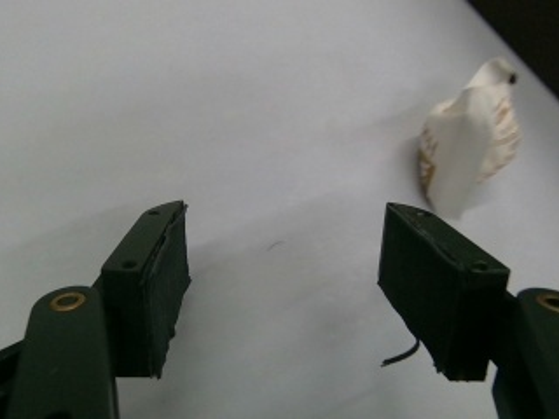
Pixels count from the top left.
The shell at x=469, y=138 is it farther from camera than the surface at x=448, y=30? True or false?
false

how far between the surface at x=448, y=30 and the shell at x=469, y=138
0.088 m

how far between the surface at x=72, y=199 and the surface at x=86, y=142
0.022 m

